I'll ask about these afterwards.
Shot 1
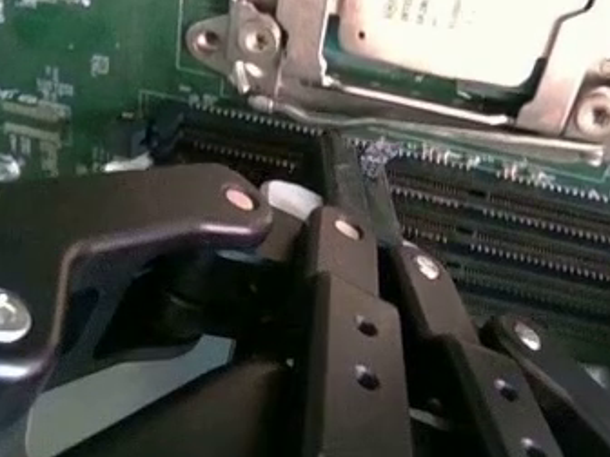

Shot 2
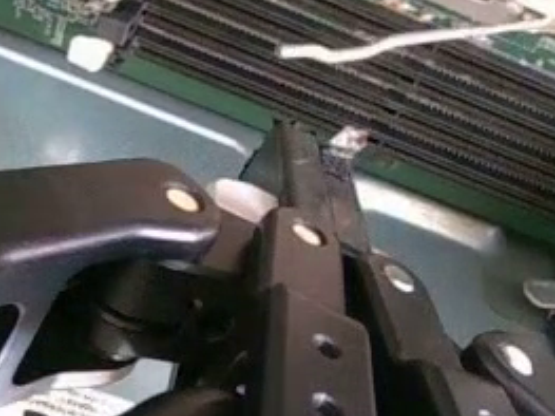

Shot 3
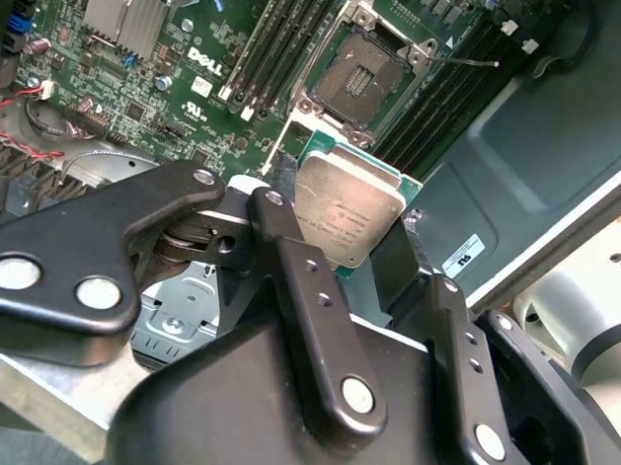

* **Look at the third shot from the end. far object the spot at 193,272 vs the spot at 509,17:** The spot at 509,17
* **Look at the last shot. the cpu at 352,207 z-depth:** 14.4 cm
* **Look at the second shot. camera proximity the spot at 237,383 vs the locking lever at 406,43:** The spot at 237,383
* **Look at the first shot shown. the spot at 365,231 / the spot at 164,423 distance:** 5.8 cm
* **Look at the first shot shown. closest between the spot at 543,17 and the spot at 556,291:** The spot at 543,17
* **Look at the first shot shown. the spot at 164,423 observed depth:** 7.3 cm
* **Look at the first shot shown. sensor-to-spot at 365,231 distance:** 12.2 cm
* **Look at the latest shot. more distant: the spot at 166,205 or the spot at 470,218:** The spot at 470,218
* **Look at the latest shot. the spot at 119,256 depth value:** 6.8 cm
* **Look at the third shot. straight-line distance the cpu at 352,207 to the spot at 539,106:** 18.5 cm
